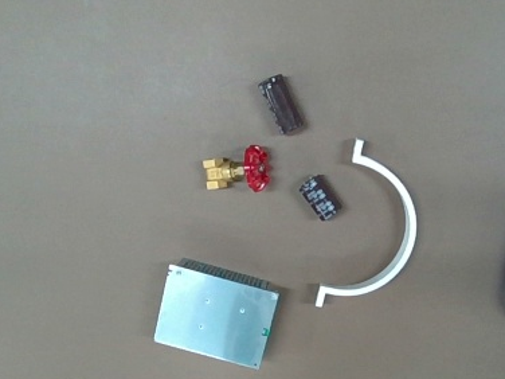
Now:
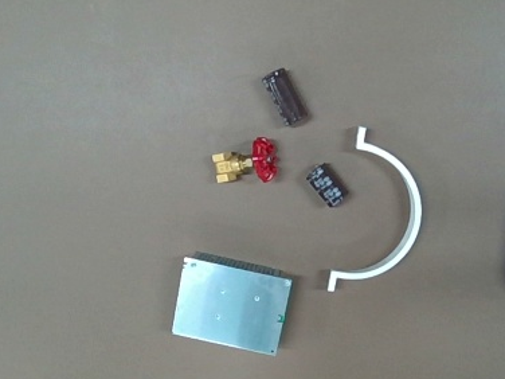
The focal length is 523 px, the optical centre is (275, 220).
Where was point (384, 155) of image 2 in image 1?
[381, 169]
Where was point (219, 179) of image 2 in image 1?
[209, 186]
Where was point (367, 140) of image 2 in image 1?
[364, 153]
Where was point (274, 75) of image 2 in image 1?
[271, 82]
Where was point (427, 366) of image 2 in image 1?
out of view
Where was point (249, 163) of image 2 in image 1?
[240, 171]
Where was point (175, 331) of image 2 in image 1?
[157, 339]
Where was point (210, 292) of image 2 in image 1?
[194, 301]
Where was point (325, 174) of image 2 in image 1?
[319, 186]
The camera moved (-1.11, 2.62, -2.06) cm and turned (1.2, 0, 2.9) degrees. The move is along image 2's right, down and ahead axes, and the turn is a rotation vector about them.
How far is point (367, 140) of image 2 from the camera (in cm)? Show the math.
In image 1: (364, 153)
Lens distortion: small
Without the rotation = (364, 153) rotated by (-1.2, 0, -2.9) degrees = (361, 160)
Parallax in y = 160 - 140 = 20 px
Pixels from centre = 160 - 220 = -60 px
Depth = (focal length × move down - pixels from centre × move ahead) / parallax = (523 × 2.62 - (-60) × (-2.06)) / 20 = (1370.26 - 123.6) / 20 = 1246.66 / 20 = 62.3 cm
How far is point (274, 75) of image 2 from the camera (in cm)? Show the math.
In image 1: (271, 82)
Lens distortion: small
Without the rotation = (271, 82) rotated by (-1.2, 0, -2.9) degrees = (264, 94)
Parallax in y = 94 - 75 = 19 px
Pixels from centre = 94 - 220 = -126 px
Depth = (focal length × move down - pixels from centre × move ahead) / parallax = (523 × 2.62 - (-126) × (-2.06)) / 19 = (1370.26 - 259.56) / 19 = 1110.7 / 19 = 58.5 cm
